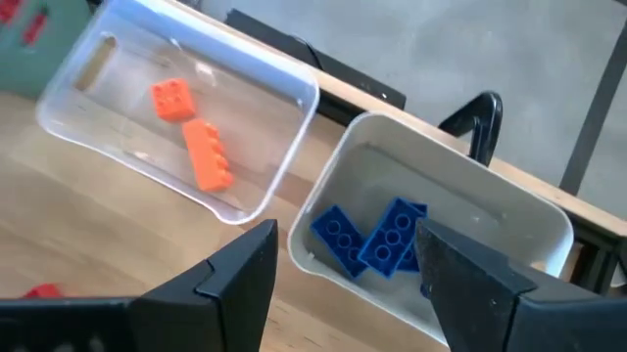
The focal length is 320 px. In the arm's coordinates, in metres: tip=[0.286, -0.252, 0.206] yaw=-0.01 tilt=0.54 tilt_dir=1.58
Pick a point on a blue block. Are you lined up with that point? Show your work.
Blue block: pixel (331, 226)
Where the gripper would land: (333, 234)
Gap right in the image ~ -0.002 m
Gap up in the image ~ 0.008 m
Image right, in the arm's axes = (cos(yaw), sin(yaw)) = (cos(-0.01), sin(-0.01)) = (1.000, -0.010)
Image up, in the arm's axes = (-sin(yaw), cos(yaw)) = (0.010, 1.000)
Move = gap right * image right + gap up * image up = -0.002 * (1.000, -0.010) + 0.008 * (0.010, 1.000) = (-0.002, 0.008) m
Goal = tip + move = (0.286, -0.252) + (-0.002, 0.008) = (0.284, -0.244) m
Distance to move = sqrt((-0.002)**2 + 0.008**2) = 0.008 m
Lined up (within 0.02 m)? 0.008 < 0.02, so yes
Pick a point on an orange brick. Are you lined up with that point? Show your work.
Orange brick: pixel (172, 102)
Where the gripper would land: (333, 234)
Gap right in the image ~ -0.156 m
Gap up in the image ~ 0.127 m
Image right, in the arm's axes = (cos(yaw), sin(yaw)) = (cos(-0.01), sin(-0.01)) = (1.000, -0.010)
Image up, in the arm's axes = (-sin(yaw), cos(yaw)) = (0.010, 1.000)
Move = gap right * image right + gap up * image up = -0.156 * (1.000, -0.010) + 0.127 * (0.010, 1.000) = (-0.155, 0.129) m
Goal = tip + move = (0.286, -0.252) + (-0.155, 0.129) = (0.131, -0.123) m
Distance to move = sqrt((-0.155)**2 + 0.129**2) = 0.202 m
Lined up (within 0.02 m)? 0.202 >= 0.02, so no
